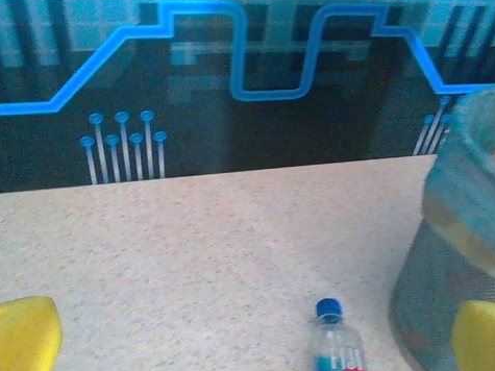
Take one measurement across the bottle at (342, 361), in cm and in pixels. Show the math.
Physical size ≈ 5.2 cm
Edge pixels: (315, 366), (364, 358)
Size in pixels = √((364 − 315)² + (366 − 358)²) = 50 px
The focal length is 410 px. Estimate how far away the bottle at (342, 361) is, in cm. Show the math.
Depth = focal length × physical size ÷ size in pixels = 410 × 5.2 ÷ 50 = 42.6 cm
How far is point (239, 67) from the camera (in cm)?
60.4
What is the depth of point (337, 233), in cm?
63.2
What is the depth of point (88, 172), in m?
0.653
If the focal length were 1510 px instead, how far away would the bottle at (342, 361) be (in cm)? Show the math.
Depth = focal length × physical size ÷ size in pixels = 1510 × 5.2 ÷ 50 = 157.0 cm
